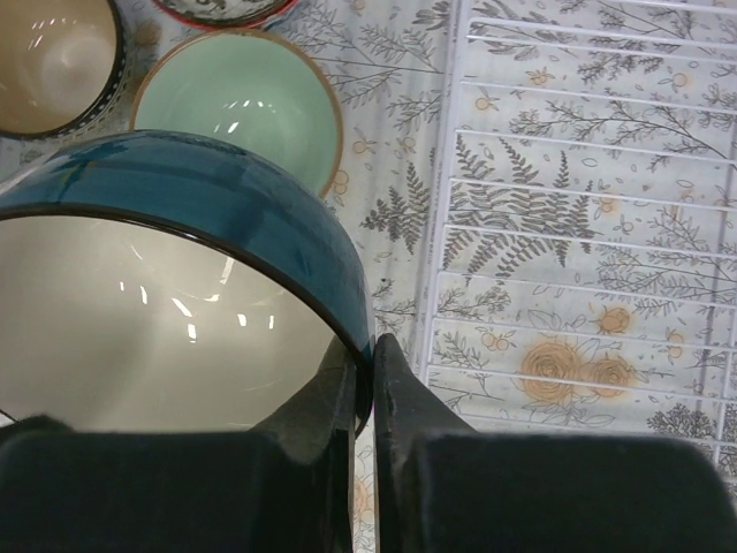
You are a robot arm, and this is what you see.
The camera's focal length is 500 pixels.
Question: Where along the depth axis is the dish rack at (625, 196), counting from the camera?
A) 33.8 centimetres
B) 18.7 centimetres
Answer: A

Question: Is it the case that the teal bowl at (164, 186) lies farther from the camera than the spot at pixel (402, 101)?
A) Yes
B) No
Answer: B

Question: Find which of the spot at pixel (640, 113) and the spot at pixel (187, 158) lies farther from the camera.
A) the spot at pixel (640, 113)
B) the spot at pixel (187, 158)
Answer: A

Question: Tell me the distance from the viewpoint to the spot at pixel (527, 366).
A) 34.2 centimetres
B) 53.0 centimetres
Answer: A

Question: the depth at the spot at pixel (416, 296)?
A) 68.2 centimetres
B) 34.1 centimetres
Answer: B

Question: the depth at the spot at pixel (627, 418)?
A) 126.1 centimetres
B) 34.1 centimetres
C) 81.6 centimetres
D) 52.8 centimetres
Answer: B

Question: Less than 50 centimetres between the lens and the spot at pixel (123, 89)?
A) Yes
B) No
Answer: A

